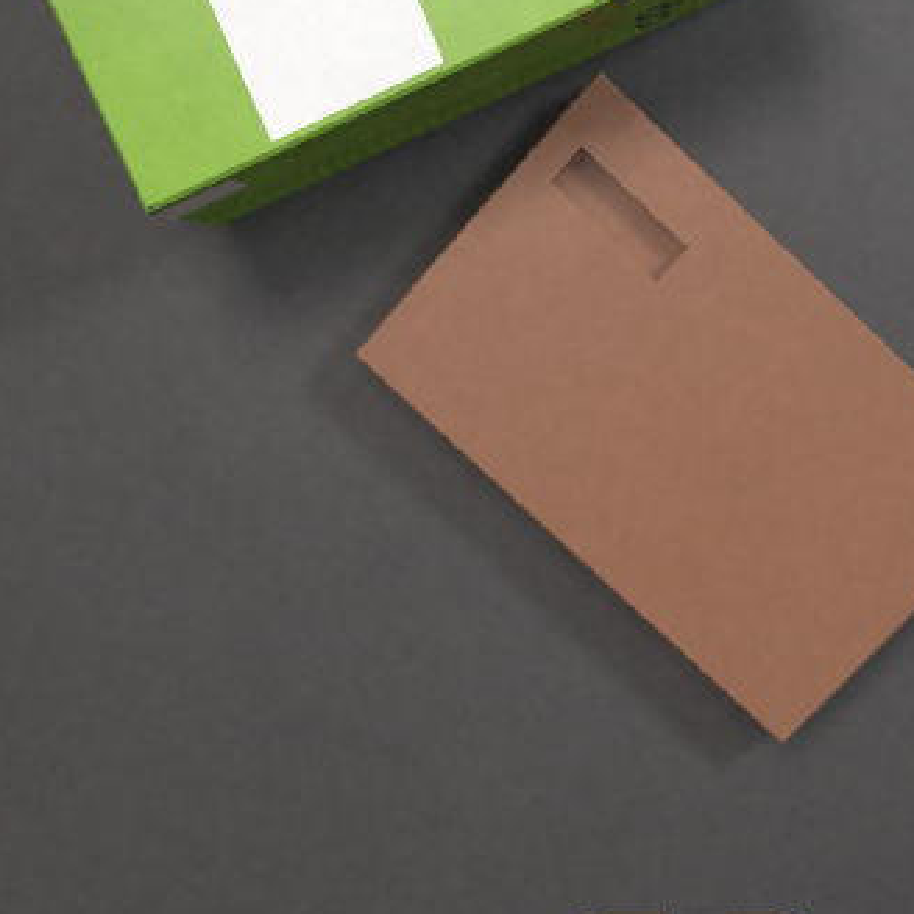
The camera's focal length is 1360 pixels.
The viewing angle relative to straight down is 11°.
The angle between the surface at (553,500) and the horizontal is 0°.
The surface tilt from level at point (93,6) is 0°.
